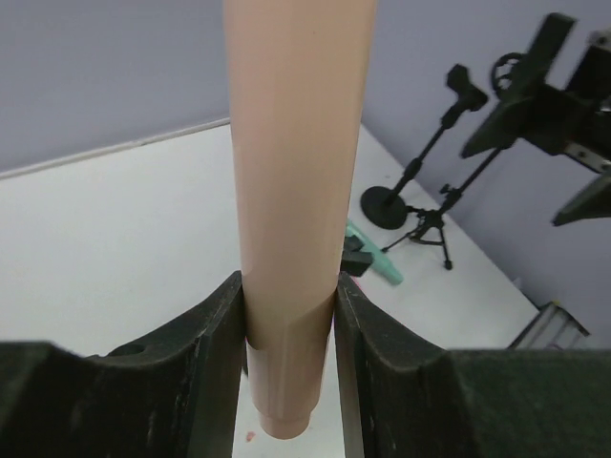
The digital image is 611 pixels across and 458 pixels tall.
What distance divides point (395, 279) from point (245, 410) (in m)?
0.350

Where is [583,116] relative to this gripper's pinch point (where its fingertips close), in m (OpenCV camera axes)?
(0.229, -0.113, 0.149)

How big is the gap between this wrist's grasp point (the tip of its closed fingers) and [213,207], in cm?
57.2

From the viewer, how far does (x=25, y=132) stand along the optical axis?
0.588 metres

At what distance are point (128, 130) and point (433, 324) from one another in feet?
2.240

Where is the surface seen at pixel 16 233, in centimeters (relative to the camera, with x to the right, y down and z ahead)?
(-44.3, 0.0, 56.1)

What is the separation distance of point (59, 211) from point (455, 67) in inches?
26.56

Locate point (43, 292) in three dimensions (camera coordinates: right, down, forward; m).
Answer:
(-0.376, 0.084, 0.526)

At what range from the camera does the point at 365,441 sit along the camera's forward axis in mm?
70

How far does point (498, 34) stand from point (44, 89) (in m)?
0.778

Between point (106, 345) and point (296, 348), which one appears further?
point (106, 345)

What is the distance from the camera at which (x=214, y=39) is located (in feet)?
2.218

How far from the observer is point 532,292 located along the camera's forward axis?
83.1cm

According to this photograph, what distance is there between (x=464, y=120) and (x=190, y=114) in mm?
582

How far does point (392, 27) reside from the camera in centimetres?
83.6

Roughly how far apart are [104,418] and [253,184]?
0.063m

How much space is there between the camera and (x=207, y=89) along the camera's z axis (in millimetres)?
755

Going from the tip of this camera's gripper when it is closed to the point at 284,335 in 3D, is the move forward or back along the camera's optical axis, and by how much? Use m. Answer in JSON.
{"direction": "back", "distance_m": 0.025}

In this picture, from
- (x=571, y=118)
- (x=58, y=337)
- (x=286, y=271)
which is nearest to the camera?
(x=286, y=271)

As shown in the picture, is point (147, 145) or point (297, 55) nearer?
point (297, 55)

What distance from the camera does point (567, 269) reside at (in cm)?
75.5

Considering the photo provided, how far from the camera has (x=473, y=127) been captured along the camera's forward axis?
78.9 cm

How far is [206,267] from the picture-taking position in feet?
2.035

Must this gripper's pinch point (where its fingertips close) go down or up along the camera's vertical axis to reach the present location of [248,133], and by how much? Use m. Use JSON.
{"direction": "up", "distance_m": 0.043}

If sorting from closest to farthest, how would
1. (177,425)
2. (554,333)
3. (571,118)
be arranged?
(177,425), (571,118), (554,333)

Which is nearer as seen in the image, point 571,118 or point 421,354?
point 421,354

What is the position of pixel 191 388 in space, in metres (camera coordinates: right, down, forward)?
(-0.023, 0.030, 0.073)
